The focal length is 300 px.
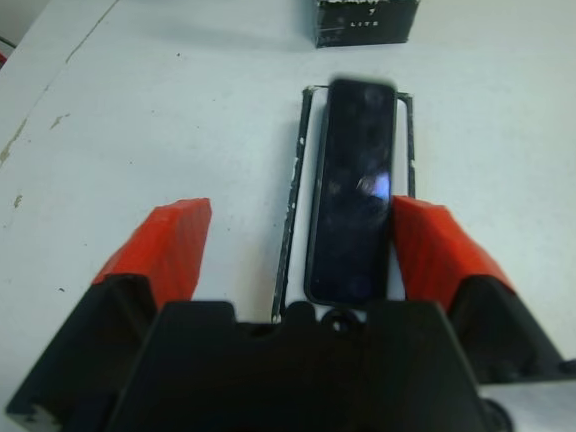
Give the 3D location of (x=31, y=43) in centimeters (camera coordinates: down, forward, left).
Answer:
(-10.9, 19.3, 16.2)

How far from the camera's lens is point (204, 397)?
0.04 m

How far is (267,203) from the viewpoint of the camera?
14.6 centimetres

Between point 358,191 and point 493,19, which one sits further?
point 493,19

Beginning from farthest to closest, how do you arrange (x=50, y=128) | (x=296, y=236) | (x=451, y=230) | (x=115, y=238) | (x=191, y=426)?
(x=50, y=128), (x=115, y=238), (x=296, y=236), (x=451, y=230), (x=191, y=426)

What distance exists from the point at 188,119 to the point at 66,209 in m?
0.07

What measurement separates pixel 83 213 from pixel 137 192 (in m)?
0.03

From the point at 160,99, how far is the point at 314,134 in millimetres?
95

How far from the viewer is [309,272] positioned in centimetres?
11.0

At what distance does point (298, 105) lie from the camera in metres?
0.17

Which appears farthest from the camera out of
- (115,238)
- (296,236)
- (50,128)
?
(50,128)

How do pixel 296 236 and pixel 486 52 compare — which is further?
pixel 486 52

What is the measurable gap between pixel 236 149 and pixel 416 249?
0.10 m

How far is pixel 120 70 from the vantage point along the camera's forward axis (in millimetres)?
181

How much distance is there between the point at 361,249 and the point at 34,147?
175 mm

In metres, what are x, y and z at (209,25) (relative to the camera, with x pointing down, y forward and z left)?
(-0.119, 0.194, 0.049)

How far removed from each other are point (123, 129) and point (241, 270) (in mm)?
102

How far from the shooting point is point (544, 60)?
0.585 feet

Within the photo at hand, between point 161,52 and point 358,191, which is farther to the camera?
point 161,52

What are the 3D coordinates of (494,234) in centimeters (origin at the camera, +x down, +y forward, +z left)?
(0.9, 13.6, -9.7)

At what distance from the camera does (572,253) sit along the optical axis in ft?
0.43

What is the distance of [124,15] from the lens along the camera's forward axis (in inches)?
7.88

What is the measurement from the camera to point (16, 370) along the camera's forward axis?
118 millimetres
